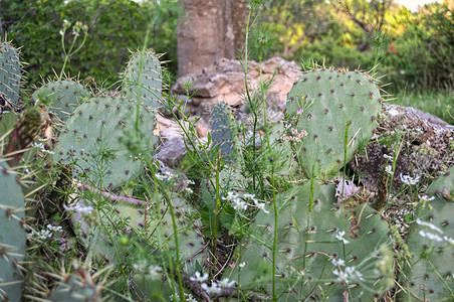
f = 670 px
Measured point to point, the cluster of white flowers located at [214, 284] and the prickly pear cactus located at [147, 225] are 24 cm apart.
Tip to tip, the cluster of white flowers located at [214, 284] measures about 7 cm.
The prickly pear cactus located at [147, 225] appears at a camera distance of 119 cm.
